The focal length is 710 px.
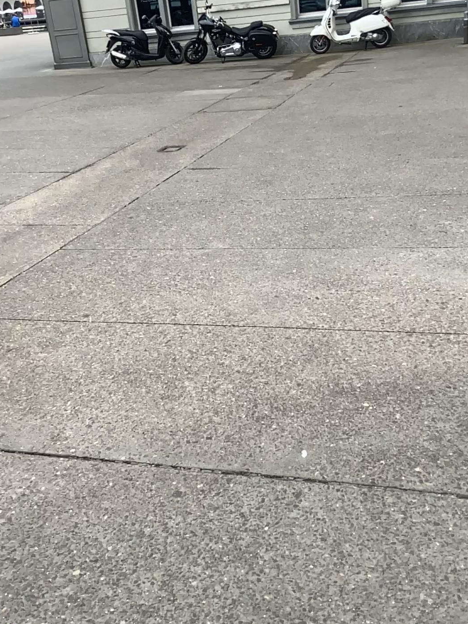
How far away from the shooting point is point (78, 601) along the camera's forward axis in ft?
6.92

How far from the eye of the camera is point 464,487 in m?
2.27

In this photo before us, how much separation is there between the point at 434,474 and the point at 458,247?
209 cm

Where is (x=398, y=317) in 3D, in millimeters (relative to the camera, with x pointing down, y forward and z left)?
(28, 3410, -791)

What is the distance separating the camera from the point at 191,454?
2.65m

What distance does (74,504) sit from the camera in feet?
8.17

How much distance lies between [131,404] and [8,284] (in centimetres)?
187

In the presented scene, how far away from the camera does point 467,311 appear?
11.1ft

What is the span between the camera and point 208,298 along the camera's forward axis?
3926 millimetres

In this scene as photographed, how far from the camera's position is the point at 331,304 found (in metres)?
3.65

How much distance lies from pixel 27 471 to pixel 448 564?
5.01 feet

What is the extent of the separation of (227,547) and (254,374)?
1.00 metres

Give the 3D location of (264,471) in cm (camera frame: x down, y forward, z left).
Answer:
(55, 250, -11)

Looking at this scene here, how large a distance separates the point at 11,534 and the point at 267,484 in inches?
33.7

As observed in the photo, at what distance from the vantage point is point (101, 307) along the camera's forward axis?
3.99m

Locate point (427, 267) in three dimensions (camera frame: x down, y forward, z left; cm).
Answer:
(-25, 392, -108)

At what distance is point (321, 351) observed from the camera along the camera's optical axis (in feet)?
10.5
